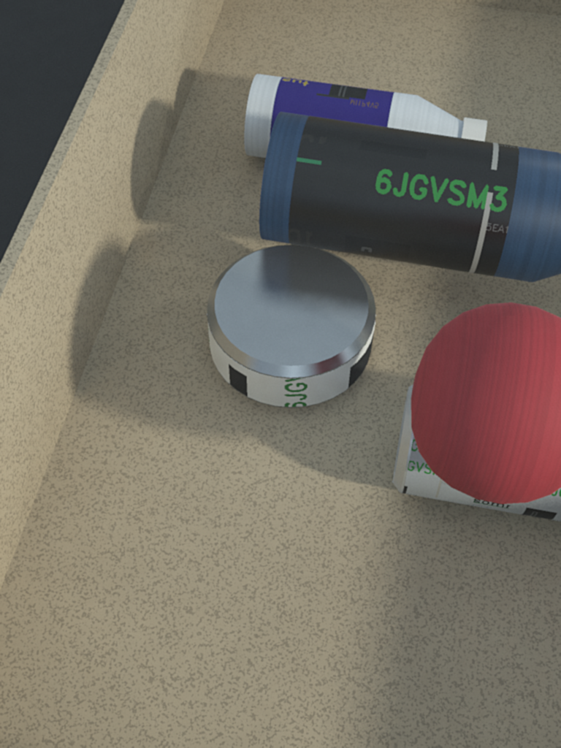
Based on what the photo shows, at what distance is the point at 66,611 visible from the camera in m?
0.439

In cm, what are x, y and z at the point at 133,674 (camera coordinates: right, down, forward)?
(-6.3, 12.9, 42.3)

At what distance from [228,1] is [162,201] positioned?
0.195 metres

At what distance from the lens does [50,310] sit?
1.471 ft

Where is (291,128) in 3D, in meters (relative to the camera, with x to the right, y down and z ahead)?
(0.005, -0.121, 0.485)

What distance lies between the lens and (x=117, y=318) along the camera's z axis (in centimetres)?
53.2

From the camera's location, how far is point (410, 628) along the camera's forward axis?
0.436m

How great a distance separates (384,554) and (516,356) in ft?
0.447

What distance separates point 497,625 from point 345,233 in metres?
0.198

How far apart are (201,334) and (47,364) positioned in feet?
0.319

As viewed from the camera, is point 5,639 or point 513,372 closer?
point 513,372

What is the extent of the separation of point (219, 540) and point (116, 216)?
183 millimetres

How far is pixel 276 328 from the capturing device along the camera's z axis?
0.485 m

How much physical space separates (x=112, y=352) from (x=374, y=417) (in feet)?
0.462

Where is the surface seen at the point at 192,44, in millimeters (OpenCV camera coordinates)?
(-55, -208, 624)

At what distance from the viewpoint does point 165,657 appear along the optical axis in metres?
0.428

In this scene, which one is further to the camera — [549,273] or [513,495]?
[549,273]

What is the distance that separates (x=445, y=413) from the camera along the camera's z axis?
0.368 metres

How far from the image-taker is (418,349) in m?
0.522

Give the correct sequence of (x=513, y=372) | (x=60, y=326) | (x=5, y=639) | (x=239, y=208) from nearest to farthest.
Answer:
(x=513, y=372) < (x=5, y=639) < (x=60, y=326) < (x=239, y=208)

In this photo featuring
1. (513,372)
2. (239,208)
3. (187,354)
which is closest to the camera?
(513,372)

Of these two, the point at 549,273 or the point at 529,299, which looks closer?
the point at 549,273

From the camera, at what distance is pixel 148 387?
0.507 meters
